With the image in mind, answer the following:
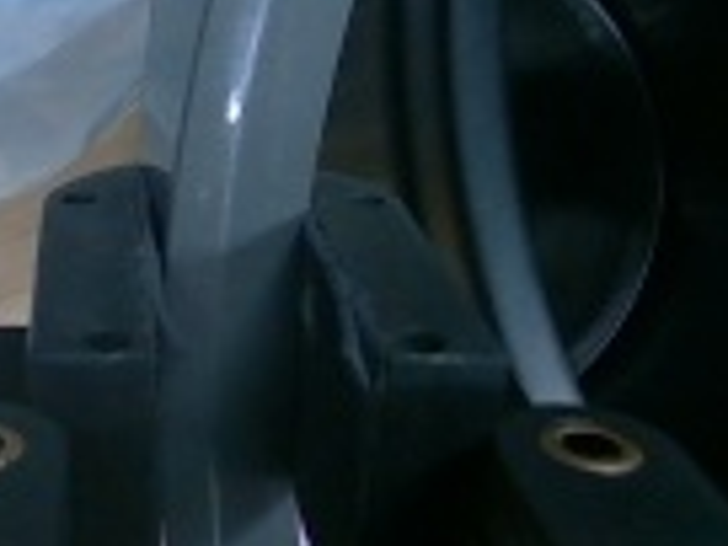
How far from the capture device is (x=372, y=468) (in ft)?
0.263

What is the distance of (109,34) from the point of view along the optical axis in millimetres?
241

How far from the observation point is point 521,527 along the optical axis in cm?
7.3

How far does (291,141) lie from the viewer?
8.9cm

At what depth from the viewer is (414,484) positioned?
81 mm

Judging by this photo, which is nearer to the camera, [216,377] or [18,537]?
[18,537]

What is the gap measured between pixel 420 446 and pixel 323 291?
0.015 m

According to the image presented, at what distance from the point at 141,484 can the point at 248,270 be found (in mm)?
20

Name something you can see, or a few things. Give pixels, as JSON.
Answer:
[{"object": "grey ring", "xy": [243, 227]}]

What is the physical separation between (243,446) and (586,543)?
0.110 feet

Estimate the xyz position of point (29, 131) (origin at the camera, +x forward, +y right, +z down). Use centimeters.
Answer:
(25.5, -7.5, -3.2)

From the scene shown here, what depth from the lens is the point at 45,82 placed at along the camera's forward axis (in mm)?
240

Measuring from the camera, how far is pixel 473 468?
81mm

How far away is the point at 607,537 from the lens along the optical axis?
6.9cm

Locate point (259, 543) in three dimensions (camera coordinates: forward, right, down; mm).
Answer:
(97, -9, 22)
